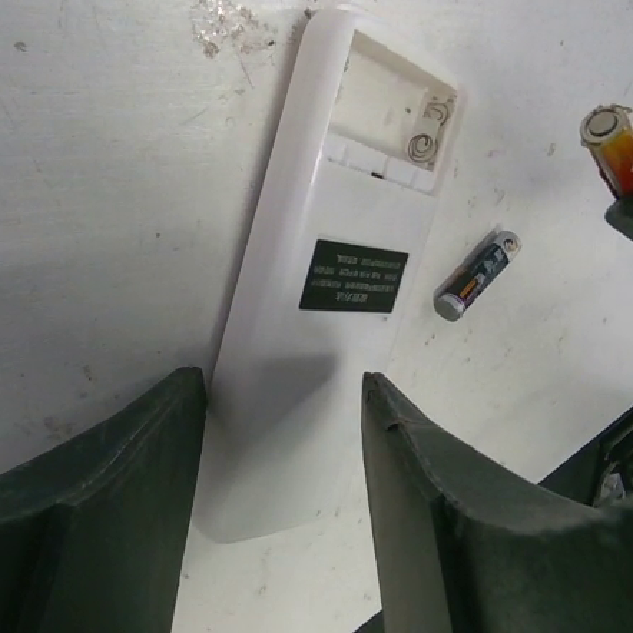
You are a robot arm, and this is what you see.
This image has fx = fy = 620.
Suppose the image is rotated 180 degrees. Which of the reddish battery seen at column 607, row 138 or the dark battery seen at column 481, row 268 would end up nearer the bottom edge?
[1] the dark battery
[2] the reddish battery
[2]
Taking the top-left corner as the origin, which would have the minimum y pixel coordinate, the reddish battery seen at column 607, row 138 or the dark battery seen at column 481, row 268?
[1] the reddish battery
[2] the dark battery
[1]
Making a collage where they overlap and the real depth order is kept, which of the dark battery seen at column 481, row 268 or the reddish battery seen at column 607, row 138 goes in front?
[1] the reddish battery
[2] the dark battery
[1]
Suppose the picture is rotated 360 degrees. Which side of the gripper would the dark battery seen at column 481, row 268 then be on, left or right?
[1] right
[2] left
[1]
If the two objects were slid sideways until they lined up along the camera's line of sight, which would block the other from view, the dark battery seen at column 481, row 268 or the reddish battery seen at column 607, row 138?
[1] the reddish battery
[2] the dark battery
[1]
